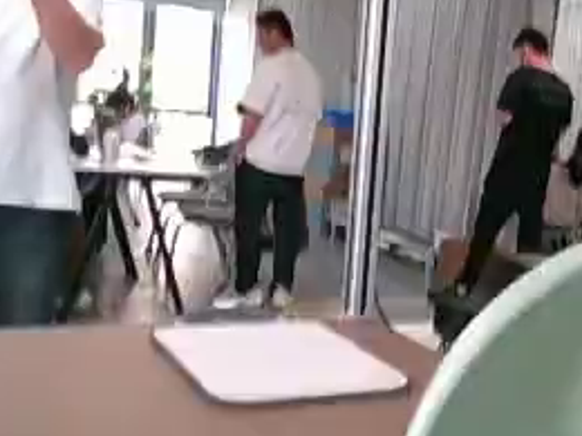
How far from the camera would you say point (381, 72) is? about 132 cm
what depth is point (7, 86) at about 194 cm
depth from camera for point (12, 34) about 194 cm
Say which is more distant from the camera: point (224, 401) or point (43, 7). point (43, 7)
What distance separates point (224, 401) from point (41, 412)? about 18 cm
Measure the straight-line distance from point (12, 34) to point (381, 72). about 95 cm
